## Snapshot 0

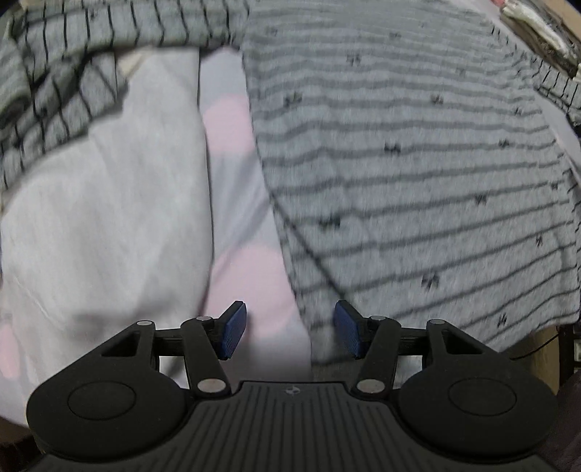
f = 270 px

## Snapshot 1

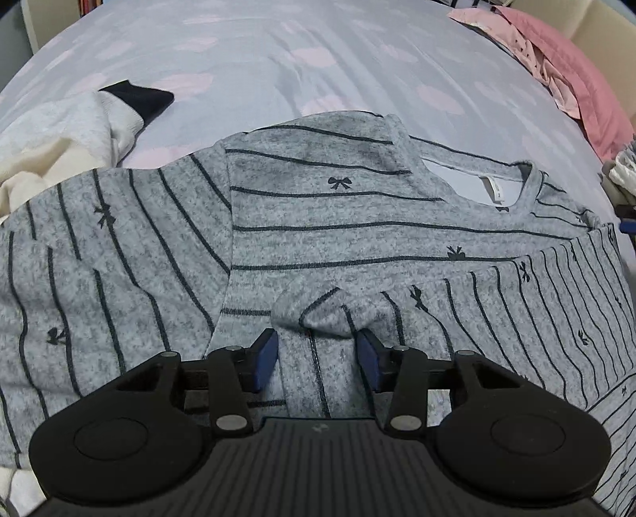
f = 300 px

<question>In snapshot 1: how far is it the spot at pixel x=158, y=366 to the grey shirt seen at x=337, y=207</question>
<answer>Around 14.9 cm, point to point.</answer>
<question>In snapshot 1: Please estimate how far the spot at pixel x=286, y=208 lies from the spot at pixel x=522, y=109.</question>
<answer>Around 50.6 cm, point to point.</answer>
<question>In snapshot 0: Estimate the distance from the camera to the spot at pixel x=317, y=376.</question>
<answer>The camera is 16.6 cm from the spot at pixel x=317, y=376.</answer>
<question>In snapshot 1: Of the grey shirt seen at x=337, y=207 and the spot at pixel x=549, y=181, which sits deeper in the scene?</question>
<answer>I think the spot at pixel x=549, y=181.</answer>
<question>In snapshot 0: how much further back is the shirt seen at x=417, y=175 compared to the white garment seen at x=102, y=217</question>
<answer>Estimated 5.2 cm.</answer>
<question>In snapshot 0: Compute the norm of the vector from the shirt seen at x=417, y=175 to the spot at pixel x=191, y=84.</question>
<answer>Roughly 19.7 cm.</answer>
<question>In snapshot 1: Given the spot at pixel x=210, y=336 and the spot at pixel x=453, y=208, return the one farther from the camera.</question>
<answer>The spot at pixel x=453, y=208 is farther.</answer>
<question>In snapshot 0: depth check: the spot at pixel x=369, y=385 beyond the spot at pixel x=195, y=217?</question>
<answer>Nope.</answer>
